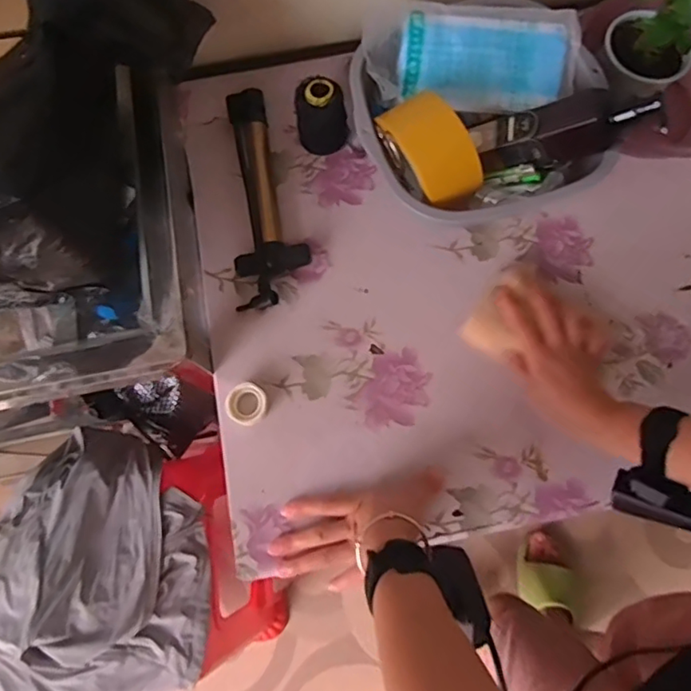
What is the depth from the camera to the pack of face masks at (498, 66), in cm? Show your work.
Edge pixels: (398, 56), (574, 64)
Physical size across the line of sight ~ 19.8 cm
Apparent size = sqrt((574 - 398)**2 + (64 - 56)**2) = 176 px
Focal length ~ 580 px
Distance from the camera = focal length * physical size / apparent size = 580 * 19.8 / 176 = 65.2 cm
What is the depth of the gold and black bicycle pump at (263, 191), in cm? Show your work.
Edge pixels: (260, 90), (270, 307)
Physical size across the line of sight ~ 25.9 cm
Apparent size = sqrt((270 - 260)**2 + (307 - 90)**2) = 217 px
Distance from the camera = focal length * physical size / apparent size = 580 * 25.9 / 217 = 69.2 cm
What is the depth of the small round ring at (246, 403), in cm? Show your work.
Edge pixels: (246, 381), (246, 426)
Physical size across the line of sight ~ 4.7 cm
Apparent size = 426 - 381 = 45 px
Distance from the camera = focal length * physical size / apparent size = 580 * 4.7 / 45 = 60.6 cm
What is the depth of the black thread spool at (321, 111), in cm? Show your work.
Edge pixels: (314, 76), (327, 155)
Physical size across the line of sight ~ 9.5 cm
Apparent size = sqrt((327 - 314)**2 + (155 - 76)**2) = 80 px
Distance from the camera = focal length * physical size / apparent size = 580 * 9.5 / 80 = 68.9 cm
